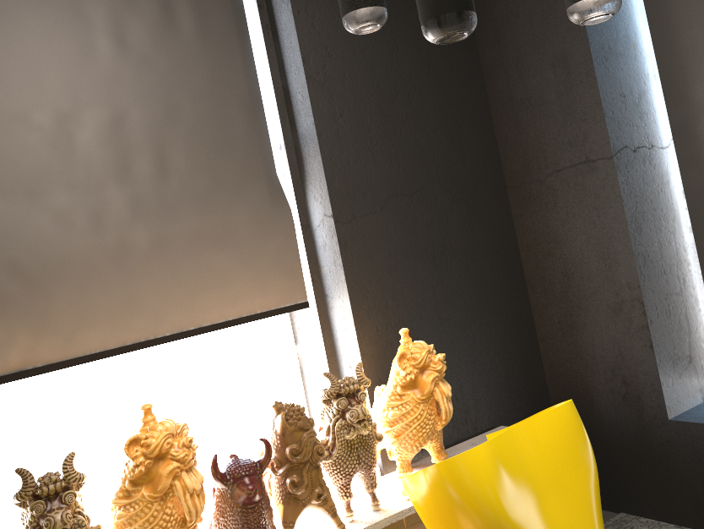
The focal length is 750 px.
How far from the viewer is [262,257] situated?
133 inches

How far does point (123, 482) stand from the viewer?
7.72 feet

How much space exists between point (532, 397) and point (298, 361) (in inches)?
48.3

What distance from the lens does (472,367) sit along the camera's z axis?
3.71 meters

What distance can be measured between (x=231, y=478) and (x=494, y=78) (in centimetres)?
245

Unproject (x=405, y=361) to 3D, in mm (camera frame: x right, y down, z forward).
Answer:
(209, 376, 2948)

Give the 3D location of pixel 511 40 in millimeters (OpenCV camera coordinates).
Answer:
(810, -1131, 3726)

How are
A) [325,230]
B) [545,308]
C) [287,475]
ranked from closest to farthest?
1. [287,475]
2. [325,230]
3. [545,308]

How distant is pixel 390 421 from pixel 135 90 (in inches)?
67.7

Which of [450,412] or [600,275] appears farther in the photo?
[600,275]

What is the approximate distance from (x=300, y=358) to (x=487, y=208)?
1227 millimetres

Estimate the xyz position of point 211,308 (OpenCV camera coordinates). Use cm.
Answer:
(-60, 19, 322)

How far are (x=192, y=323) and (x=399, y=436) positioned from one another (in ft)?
3.22

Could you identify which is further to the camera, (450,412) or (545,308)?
(545,308)

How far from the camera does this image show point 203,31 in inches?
130

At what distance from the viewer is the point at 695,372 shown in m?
3.56

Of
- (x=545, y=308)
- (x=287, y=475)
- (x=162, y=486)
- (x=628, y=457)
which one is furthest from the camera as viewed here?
(x=545, y=308)

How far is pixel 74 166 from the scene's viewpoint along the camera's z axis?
116 inches

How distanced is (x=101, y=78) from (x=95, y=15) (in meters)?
0.27

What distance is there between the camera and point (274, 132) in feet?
11.6

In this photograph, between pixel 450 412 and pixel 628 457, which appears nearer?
pixel 450 412

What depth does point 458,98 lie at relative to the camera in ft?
12.5

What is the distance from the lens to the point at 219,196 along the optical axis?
328 centimetres
